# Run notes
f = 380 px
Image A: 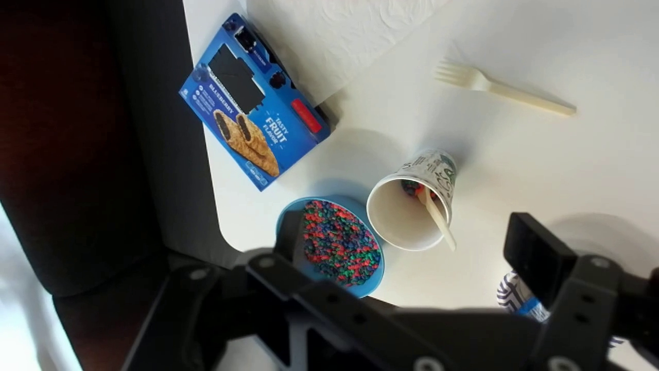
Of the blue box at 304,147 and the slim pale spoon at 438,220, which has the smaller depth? The slim pale spoon
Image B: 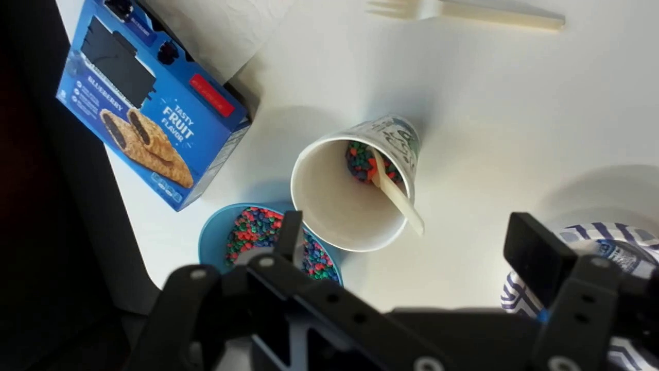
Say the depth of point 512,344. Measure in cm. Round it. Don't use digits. Eight centimetres
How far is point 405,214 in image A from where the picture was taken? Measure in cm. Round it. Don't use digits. Forty-six centimetres
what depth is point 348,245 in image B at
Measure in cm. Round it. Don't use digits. Twenty-eight centimetres
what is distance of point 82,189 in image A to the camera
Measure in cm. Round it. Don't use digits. One hundred five centimetres
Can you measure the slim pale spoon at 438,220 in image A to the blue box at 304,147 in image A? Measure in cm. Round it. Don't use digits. Twenty-two centimetres
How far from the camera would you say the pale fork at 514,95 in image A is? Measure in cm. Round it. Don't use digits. Forty-one centimetres
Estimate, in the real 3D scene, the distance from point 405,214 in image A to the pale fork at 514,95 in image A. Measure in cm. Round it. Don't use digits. Eighteen centimetres
